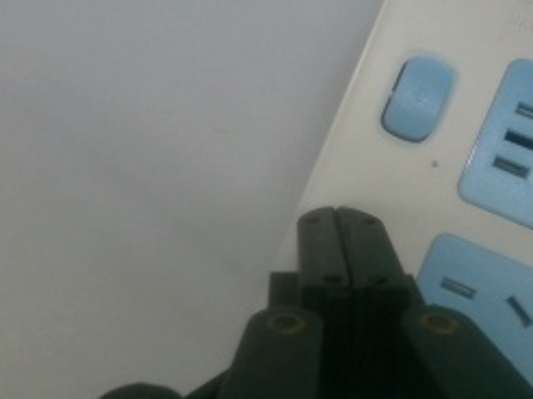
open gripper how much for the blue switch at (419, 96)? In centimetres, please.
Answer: 1.2 cm
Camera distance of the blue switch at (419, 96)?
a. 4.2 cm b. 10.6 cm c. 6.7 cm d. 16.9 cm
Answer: b.
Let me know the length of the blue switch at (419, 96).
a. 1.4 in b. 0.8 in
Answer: b.
